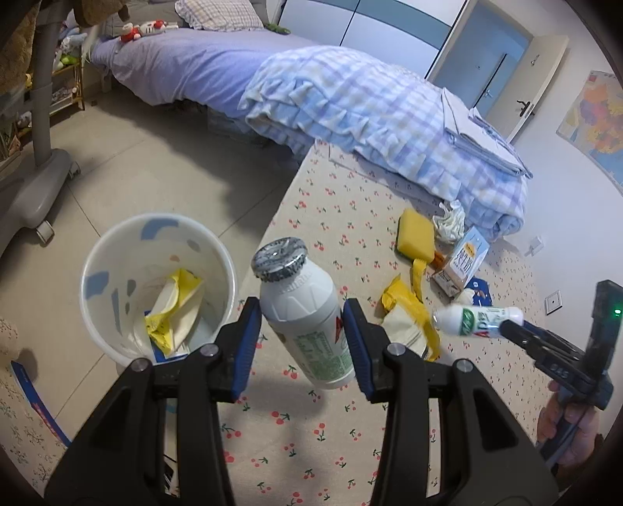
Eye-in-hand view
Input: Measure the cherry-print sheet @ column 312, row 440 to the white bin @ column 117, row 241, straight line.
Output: Just about 30.2 cm.
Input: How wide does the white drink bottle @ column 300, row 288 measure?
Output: About 3.4 cm, judging by the image.
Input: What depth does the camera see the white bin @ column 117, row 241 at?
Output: Around 22.8 cm.
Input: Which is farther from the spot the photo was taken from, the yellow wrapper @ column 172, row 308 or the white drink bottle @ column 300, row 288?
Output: The yellow wrapper, it's more distant.
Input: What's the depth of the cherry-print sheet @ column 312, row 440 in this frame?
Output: Approximately 16.5 cm.
